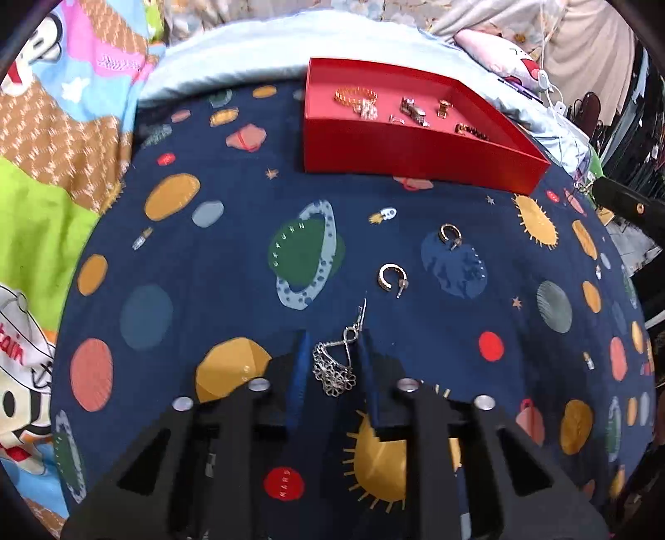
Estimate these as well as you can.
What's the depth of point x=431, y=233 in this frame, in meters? approximately 0.171 meters
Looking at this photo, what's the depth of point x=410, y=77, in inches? approximately 11.7 inches
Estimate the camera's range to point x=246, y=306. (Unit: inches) approximately 5.2 inches
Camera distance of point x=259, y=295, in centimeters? approximately 13.7 centimeters
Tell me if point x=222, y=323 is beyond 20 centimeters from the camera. no
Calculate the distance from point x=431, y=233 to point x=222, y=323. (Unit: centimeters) approximately 14.7 centimeters
